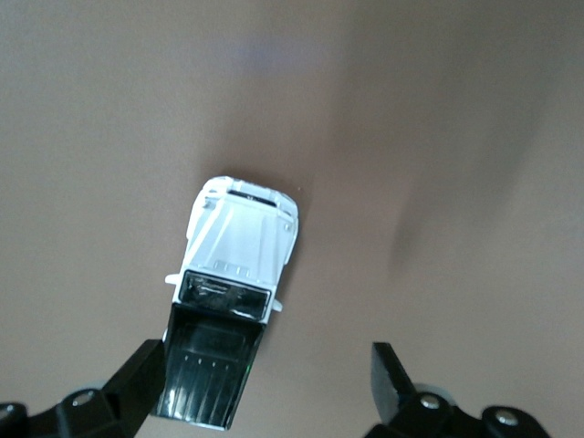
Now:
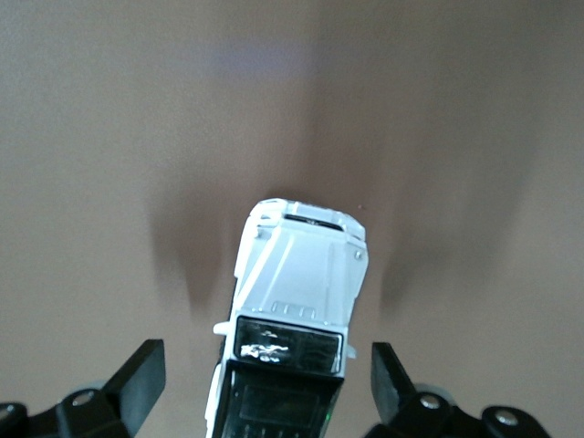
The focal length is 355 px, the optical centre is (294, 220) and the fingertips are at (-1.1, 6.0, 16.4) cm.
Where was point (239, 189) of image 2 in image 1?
[197, 166]
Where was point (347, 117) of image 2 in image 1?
[290, 113]
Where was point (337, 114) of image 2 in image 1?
[282, 110]
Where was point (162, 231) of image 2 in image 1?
[131, 198]
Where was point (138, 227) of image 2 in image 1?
[110, 192]
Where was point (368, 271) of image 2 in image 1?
[298, 242]
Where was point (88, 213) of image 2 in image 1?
[67, 178]
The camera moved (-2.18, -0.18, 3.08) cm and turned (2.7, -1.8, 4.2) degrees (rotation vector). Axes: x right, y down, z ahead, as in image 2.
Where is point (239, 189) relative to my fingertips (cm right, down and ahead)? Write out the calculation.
Same point in image 1: (197, 166)
Lens distortion: small
With the camera's turn undone = (197, 166) rotated by (-2.7, 1.8, -4.2) degrees = (206, 190)
Shift in x = 206 - 239 = -33 px
Pixels from centre = 206 - 294 = -88 px
Depth = (focal length · move right - pixels from centre · move ahead) / shift = (355 · (-2.18) - (-88) · 3.08) / (-33) = (-773.9 - (-271.04)) / (-33) = -502.86 / (-33) = 15.2 cm
Right of the camera = (x - centre x) · depth / focal length = (239 - 294) · 15.2 / 355 = -2.4 cm
Down from the camera = (y - centre y) · depth / focal length = (189 - 220) · 15.2 / 355 = -1.3 cm
From the fingertips = (right, down, depth) - fingertips = (-2.4, -1.3, 15.2) - (-1.1, 6.0, 16.4) = (-1.3, -7.3, -1.2) cm
Would the fingertips close on that exact spot? no
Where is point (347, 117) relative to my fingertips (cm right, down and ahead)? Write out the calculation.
Same point in image 1: (290, 113)
Lens distortion: small
With the camera's turn undone = (290, 113) rotated by (-2.7, 1.8, -4.2) degrees = (294, 131)
Shift in x = 294 - 347 = -53 px
Pixels from centre = 294 - 294 = 0 px
Depth = (focal length · move right - pixels from centre · move ahead) / shift = (355 · (-2.18) - 0 · 3.08) / (-53) = (-773.9 - 0) / (-53) = -773.9 / (-53) = 14.6 cm
Right of the camera = (x - centre x) · depth / focal length = (347 - 294) · 14.6 / 355 = 2.2 cm
Down from the camera = (y - centre y) · depth / focal length = (117 - 220) · 14.6 / 355 = -4.2 cm
From the fingertips = (right, down, depth) - fingertips = (2.2, -4.2, 14.6) - (-1.1, 6.0, 16.4) = (3.3, -10.2, -1.8) cm
Would the fingertips close on that exact spot? no
